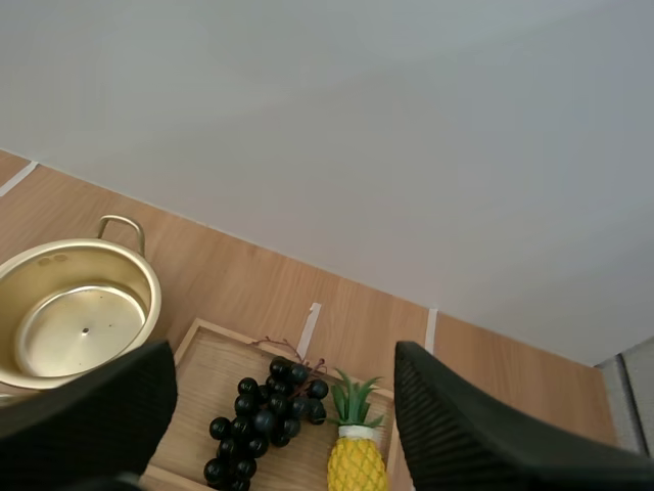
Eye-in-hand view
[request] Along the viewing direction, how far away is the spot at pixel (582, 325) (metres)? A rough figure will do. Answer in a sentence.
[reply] I'd say 0.52 metres.
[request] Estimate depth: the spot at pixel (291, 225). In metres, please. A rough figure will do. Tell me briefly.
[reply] 0.52 metres.
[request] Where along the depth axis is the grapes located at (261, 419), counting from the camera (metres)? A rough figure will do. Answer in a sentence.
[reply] The camera is 0.37 metres from the grapes located at (261, 419).
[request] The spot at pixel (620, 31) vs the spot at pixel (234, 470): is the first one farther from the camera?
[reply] no
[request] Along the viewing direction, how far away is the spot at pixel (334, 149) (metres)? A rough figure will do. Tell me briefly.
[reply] 0.42 metres or so.
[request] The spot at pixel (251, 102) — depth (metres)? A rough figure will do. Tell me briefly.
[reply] Somewhere near 0.40 metres.
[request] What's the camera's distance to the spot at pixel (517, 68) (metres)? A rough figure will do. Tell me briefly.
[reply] Close to 0.31 metres.
